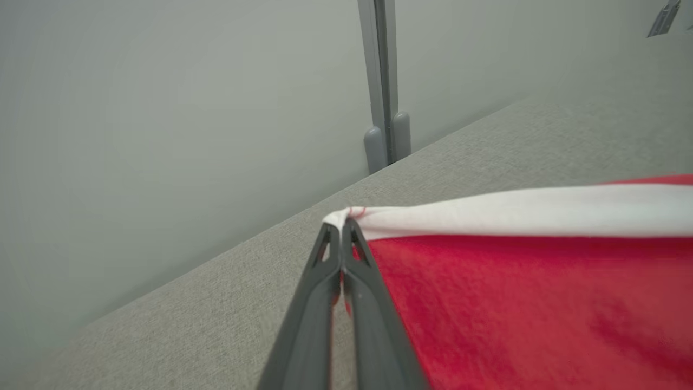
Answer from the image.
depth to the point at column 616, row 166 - 8 in
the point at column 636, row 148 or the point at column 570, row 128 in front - the point at column 636, row 148
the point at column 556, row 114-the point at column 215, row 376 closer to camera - the point at column 215, row 376
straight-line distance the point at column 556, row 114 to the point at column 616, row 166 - 4 in
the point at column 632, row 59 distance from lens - 14 in
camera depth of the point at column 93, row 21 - 9 in
